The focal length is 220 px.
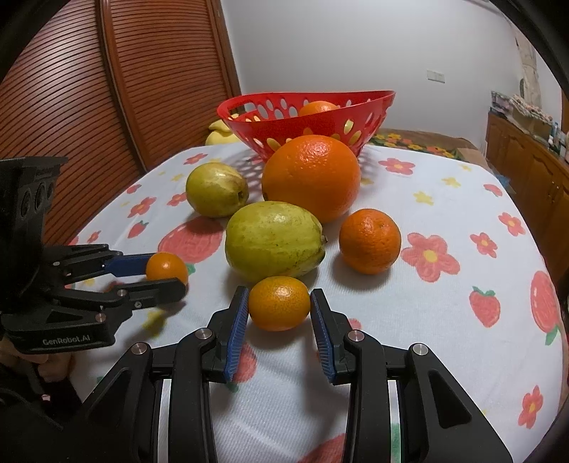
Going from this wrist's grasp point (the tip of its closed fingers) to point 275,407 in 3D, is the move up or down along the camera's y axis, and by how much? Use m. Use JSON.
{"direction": "down", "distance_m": 0.058}

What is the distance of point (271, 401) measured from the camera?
0.097 metres

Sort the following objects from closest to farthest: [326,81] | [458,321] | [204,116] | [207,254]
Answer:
[458,321]
[207,254]
[204,116]
[326,81]

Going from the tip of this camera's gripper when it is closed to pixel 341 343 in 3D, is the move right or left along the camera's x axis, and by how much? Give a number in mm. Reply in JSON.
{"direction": "right", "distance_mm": 23}

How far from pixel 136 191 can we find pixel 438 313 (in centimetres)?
48.4

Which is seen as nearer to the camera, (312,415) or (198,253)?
(312,415)

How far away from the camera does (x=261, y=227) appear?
127mm

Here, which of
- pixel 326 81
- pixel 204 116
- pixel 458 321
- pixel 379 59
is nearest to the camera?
pixel 458 321

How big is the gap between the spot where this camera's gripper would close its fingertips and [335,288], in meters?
0.043

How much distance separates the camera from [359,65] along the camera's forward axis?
4.630 feet

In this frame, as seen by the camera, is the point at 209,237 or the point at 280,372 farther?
the point at 209,237

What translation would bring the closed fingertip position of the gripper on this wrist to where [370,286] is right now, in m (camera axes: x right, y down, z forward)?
(0.064, -0.001, 0.014)

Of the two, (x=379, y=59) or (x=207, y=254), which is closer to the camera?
(x=207, y=254)

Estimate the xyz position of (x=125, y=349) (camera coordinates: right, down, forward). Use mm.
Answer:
(-123, 91, 125)

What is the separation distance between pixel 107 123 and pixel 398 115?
2.154 meters

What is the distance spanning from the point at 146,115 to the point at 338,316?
0.981 meters

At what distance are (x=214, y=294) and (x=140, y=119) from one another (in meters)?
0.883

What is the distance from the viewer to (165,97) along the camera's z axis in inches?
29.12

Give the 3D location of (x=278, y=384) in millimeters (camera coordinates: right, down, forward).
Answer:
(0, 84, 104)

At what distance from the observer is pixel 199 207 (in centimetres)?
20.9

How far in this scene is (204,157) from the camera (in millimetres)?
411

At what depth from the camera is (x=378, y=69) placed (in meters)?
1.366

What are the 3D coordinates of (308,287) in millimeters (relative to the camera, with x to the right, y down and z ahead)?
(22, 37, 153)

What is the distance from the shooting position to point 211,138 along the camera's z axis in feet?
3.167

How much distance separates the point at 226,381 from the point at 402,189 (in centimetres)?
25.3

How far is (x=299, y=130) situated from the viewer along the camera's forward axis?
0.191 meters

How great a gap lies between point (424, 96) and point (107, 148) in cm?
228.8
